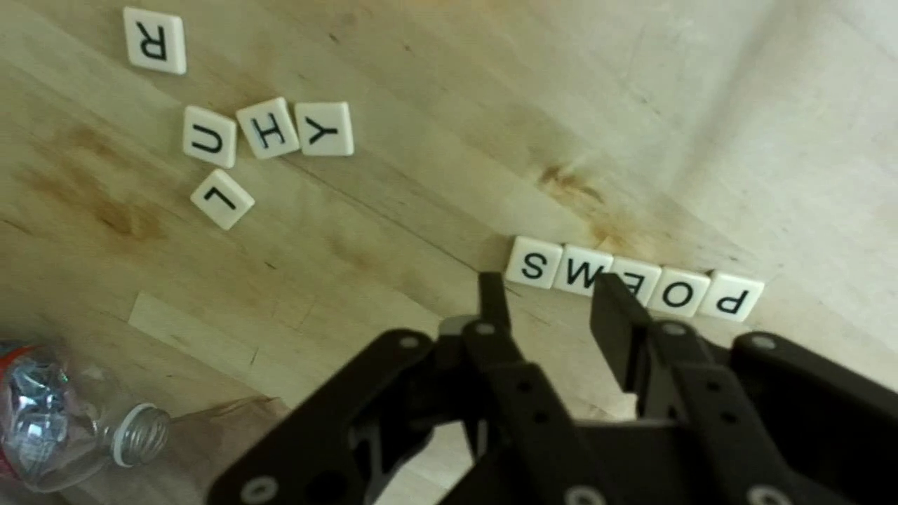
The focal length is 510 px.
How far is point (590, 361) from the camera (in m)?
0.221
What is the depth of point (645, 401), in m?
0.127
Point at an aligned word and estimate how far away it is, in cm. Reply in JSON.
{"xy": [635, 268], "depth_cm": 19.3}
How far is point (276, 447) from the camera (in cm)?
8.7
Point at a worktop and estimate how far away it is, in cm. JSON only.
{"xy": [421, 85], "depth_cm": 17.5}
